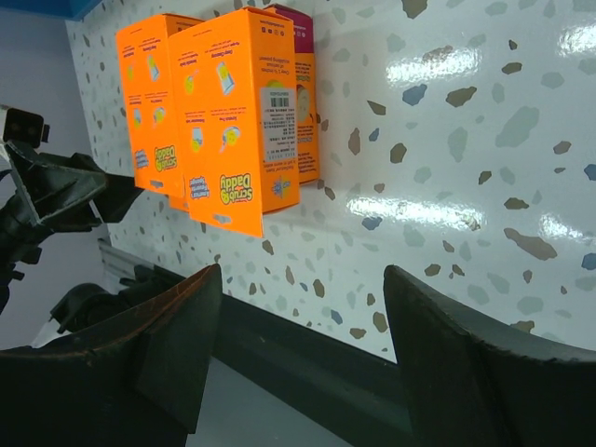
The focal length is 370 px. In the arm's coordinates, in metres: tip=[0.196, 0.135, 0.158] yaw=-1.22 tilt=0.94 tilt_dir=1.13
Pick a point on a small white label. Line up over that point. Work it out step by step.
Small white label: at (277, 101)
Going straight down, the gripper lands at: (452, 213)
Gap right in the picture ≈ -0.101 m
Gap up in the picture ≈ 0.074 m
Picture right, in the arm's axes = (cos(yaw), sin(yaw)) = (cos(-1.22), sin(-1.22)) = (0.344, -0.939)
Picture up, in the arm's axes = (-sin(yaw), cos(yaw)) = (0.939, 0.344)
Move = gap right * picture right + gap up * picture up = -0.101 * (0.344, -0.939) + 0.074 * (0.939, 0.344) = (0.035, 0.120) m
Target = tip + move = (0.196, 0.135) + (0.035, 0.120) = (0.231, 0.255) m
Distance to move = sqrt(0.035^2 + 0.120^2) = 0.125 m
Lined up to begin with (within 0.02 m)? 0.125 >= 0.02, so no
